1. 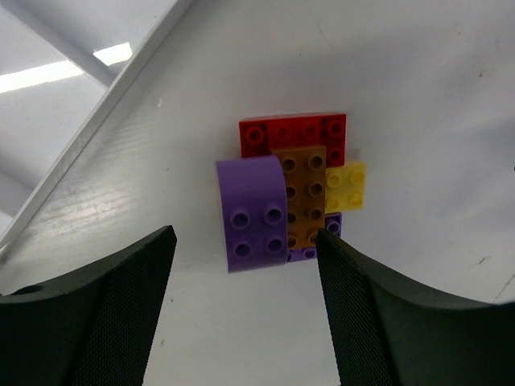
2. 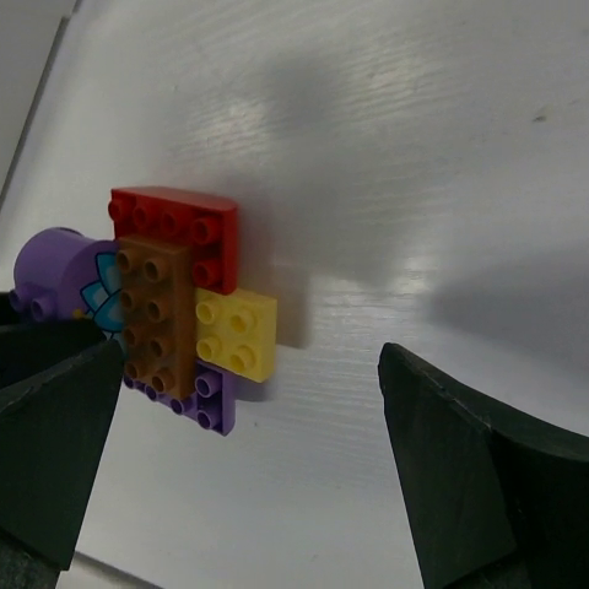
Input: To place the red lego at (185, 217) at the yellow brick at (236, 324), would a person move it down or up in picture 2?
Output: Down.
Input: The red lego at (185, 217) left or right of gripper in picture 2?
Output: Left.
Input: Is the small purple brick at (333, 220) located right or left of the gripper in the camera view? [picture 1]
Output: Right.
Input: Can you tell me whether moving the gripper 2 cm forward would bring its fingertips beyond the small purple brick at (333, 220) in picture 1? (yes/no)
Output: No.
